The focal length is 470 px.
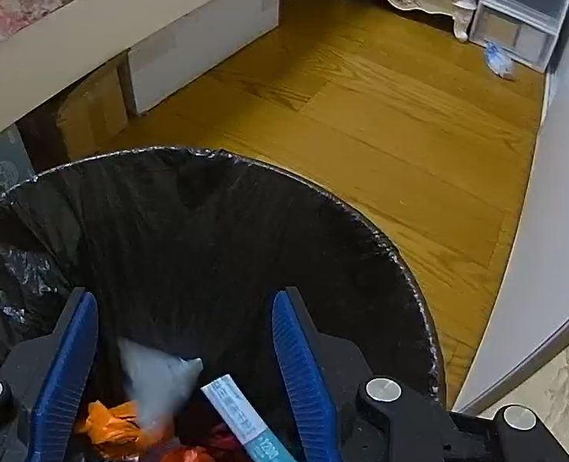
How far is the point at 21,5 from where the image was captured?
2.034 ft

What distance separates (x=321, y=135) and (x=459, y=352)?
2.007 feet

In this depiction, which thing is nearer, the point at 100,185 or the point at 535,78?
the point at 100,185

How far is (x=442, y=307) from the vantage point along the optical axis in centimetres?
87.8

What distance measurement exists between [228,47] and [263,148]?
0.399m

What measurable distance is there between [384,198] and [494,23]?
3.043 feet

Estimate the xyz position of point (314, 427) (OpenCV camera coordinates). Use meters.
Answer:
(0.007, 0.036, 0.083)

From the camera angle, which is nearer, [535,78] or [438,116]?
[438,116]

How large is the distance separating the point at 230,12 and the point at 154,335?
1.141 meters

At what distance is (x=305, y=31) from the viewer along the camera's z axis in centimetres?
145.7

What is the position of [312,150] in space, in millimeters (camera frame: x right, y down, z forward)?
(69, -189, 1112)

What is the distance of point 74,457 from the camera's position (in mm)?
253

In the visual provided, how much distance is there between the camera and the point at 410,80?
1.339 m

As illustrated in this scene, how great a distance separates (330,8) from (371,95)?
0.535m

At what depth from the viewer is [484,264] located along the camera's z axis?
3.103 ft

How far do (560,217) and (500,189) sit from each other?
421 millimetres

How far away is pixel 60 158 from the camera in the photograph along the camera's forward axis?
3.127ft

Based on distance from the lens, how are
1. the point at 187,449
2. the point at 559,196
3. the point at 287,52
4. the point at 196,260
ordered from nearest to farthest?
the point at 187,449
the point at 196,260
the point at 559,196
the point at 287,52

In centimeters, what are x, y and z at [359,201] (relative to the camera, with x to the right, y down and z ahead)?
(16.4, -6.1, 102.7)

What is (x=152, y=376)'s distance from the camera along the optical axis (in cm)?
27.3

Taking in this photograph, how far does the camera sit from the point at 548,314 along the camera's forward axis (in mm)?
523

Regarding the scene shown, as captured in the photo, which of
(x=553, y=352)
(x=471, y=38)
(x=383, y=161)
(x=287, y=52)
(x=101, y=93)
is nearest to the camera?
(x=553, y=352)

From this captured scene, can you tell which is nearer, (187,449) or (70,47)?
(187,449)
